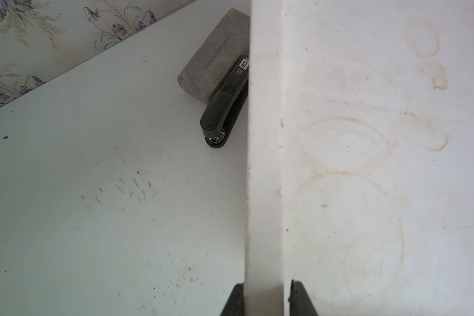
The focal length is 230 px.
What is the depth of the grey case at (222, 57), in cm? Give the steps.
Real span ≈ 6.5 cm
Edges: (203, 43), (233, 66)
Span in the image = sqrt((233 - 203)^2 + (66 - 43)^2) = 38 px
Depth = focal length * real span / span in the image = 230 * 6.5 / 38 = 39.3 cm
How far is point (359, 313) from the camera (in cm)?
11.0
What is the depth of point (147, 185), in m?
0.368
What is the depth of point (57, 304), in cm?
33.4
